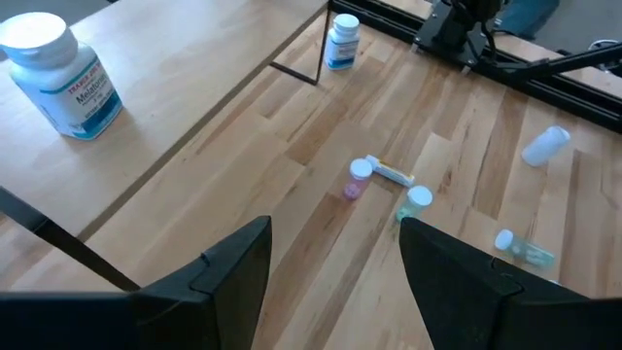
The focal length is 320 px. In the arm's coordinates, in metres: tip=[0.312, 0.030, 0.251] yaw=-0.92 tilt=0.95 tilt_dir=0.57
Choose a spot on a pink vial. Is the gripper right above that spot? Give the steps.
Pink vial: at (359, 177)
Spot straight below the gripper: (296, 338)
Gap right in the image ≈ 0.066 m
Gap up in the image ≈ 0.167 m
Image right, in the arm's axes = (cos(yaw), sin(yaw)) = (cos(-0.92), sin(-0.92)) = (0.606, -0.796)
Image up, in the arm's axes = (-sin(yaw), cos(yaw)) = (0.796, 0.606)
Move = gap right · image right + gap up · image up = 0.066 · (0.606, -0.796) + 0.167 · (0.796, 0.606) = (0.173, 0.049) m
Goal = tip + move = (0.312, 0.030) + (0.173, 0.049) = (0.485, 0.079) m
Length of the move = √(0.173² + 0.049²) = 0.180 m
Lined up (within 0.02 m)? 0.180 ≥ 0.02, so no
